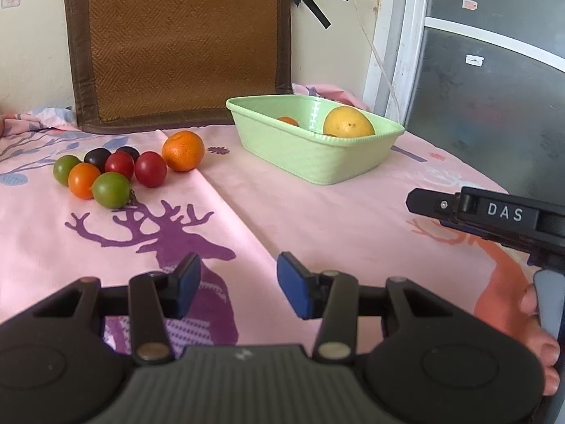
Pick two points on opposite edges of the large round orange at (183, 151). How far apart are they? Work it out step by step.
Physical span ≈ 3.8 cm
Edges: (173, 134), (194, 168)
Span in pixels = √((194 - 173)² + (168 - 134)²) = 40 px
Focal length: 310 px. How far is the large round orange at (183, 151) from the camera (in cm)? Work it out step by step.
Distance from the camera = focal length · physical span / span in pixels = 310 · 3.8 / 40 = 29.4 cm
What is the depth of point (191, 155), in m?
0.28
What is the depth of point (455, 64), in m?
0.48
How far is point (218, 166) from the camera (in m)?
0.30
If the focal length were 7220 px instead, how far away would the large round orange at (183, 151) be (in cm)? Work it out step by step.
Distance from the camera = focal length · physical span / span in pixels = 7220 · 3.8 / 40 = 685.9 cm
